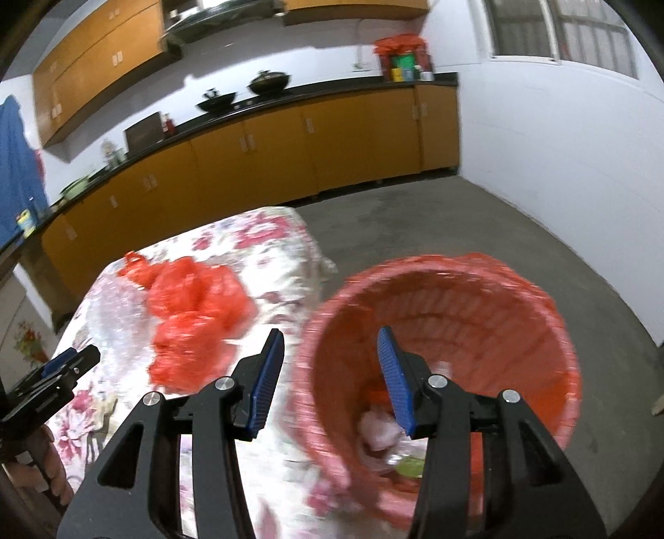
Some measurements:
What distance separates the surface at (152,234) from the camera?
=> 1.58 m
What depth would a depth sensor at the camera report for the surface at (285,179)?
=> 1.61 m
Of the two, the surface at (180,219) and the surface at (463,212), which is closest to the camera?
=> the surface at (463,212)
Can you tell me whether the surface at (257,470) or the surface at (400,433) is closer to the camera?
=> the surface at (257,470)
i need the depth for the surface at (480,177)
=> 1.56 m
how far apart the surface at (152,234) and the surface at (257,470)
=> 1.99 m
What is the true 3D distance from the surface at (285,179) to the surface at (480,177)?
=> 1.39 m
